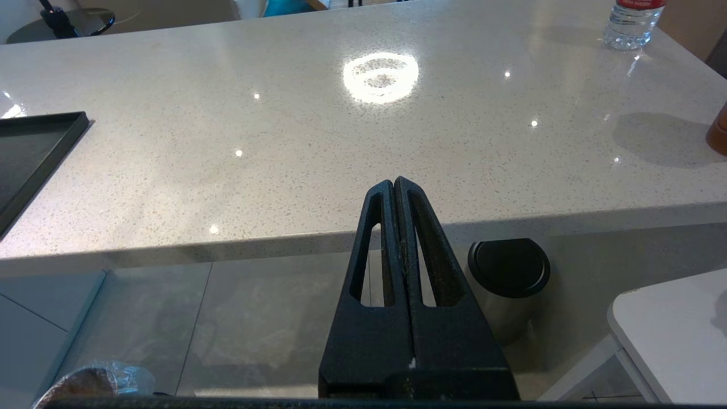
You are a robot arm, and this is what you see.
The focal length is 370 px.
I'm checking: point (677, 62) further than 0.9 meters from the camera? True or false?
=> false
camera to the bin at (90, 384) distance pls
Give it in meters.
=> 0.847 meters
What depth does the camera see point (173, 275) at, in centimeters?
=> 132.4 centimeters
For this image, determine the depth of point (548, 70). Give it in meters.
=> 0.543 meters
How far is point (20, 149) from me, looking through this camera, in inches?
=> 20.3 inches
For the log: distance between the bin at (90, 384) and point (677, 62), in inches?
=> 51.4 inches
